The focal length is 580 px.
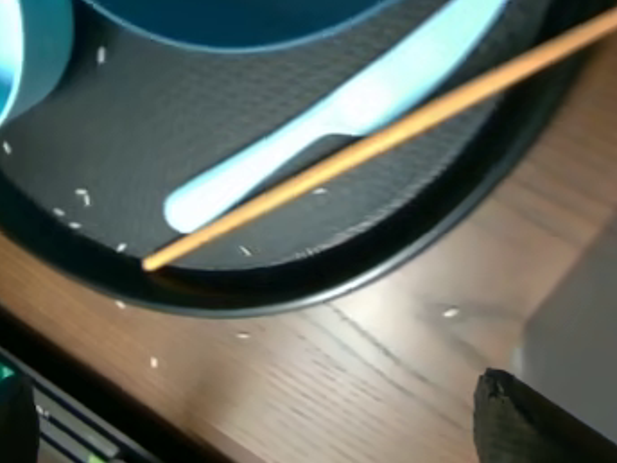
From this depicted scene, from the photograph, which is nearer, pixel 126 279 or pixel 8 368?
pixel 126 279

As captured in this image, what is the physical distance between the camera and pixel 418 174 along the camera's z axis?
0.230 m

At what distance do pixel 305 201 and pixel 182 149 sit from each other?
0.063 m

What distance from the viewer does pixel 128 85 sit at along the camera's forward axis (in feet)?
0.860

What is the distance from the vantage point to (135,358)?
1.100ft

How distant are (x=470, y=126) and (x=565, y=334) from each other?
3.07 inches

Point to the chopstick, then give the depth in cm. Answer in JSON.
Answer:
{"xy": [501, 79], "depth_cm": 18.8}

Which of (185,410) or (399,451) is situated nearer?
(399,451)

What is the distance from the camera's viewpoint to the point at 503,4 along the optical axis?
0.197 metres

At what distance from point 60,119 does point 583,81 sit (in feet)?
0.768

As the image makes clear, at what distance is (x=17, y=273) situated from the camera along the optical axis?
347mm

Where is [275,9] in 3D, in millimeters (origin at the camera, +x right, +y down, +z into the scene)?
(-12, -78, 202)

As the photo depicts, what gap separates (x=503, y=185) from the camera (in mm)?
225

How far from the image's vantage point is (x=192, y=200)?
26.7 cm

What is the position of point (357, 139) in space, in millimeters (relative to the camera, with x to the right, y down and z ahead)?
(19, -36, 227)

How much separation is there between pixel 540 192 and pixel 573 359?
65mm

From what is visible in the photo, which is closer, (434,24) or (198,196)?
(434,24)

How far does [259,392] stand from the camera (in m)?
0.310
